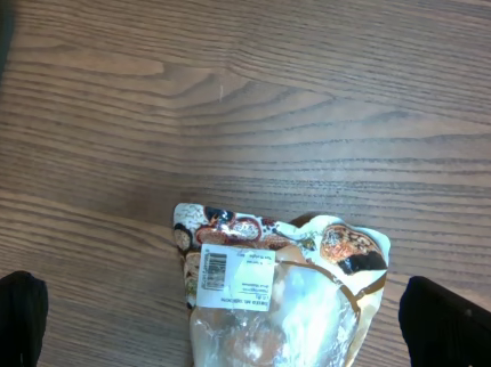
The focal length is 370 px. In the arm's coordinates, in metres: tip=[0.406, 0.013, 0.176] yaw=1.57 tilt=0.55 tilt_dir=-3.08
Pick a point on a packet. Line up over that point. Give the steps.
Packet: at (283, 280)
Spot straight below the gripper: (227, 235)
Error right in the picture ≈ 0.038 m
Error up in the picture ≈ -0.030 m
Picture right, in the arm's axes = (cos(yaw), sin(yaw)) = (cos(1.57), sin(1.57)) = (0.001, 1.000)
Picture up, in the arm's axes = (-sin(yaw), cos(yaw)) = (-1.000, 0.001)
Move = error right · picture right + error up · picture up = 0.038 · (0.001, 1.000) + (-0.030) · (-1.000, 0.001) = (0.030, 0.038) m
Goal = tip + move = (0.406, 0.013) + (0.030, 0.038) = (0.436, 0.051) m
Distance to move = √(0.030² + 0.038²) = 0.048 m
Lined up already (within 0.02 m)? 0.048 ≥ 0.02, so no
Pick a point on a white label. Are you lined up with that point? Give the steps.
White label: at (235, 268)
Spot straight below the gripper: (227, 235)
Error right in the picture ≈ 0.006 m
Error up in the picture ≈ -0.021 m
Picture right, in the arm's axes = (cos(yaw), sin(yaw)) = (cos(1.57), sin(1.57)) = (0.001, 1.000)
Picture up, in the arm's axes = (-sin(yaw), cos(yaw)) = (-1.000, 0.001)
Move = error right · picture right + error up · picture up = 0.006 · (0.001, 1.000) + (-0.021) · (-1.000, 0.001) = (0.021, 0.006) m
Goal = tip + move = (0.406, 0.013) + (0.021, 0.006) = (0.427, 0.019) m
Distance to move = √(0.021² + 0.006²) = 0.022 m
Lined up (within 0.02 m)? 0.022 ≥ 0.02, so no
